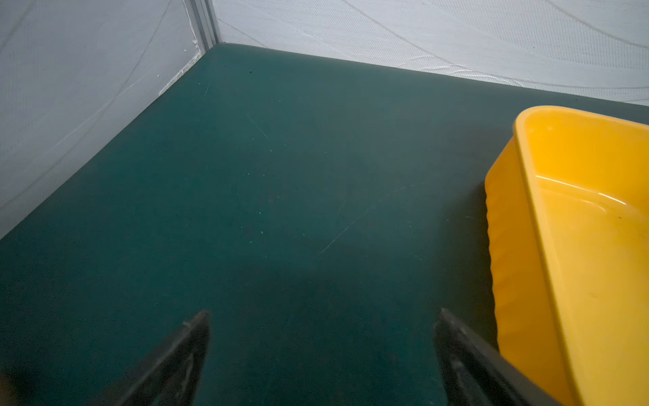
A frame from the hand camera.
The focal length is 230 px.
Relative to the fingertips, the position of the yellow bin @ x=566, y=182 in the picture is higher.
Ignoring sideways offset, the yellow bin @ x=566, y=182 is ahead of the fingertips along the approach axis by 14 cm.
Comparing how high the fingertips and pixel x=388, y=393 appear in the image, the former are higher.
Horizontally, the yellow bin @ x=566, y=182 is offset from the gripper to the right.
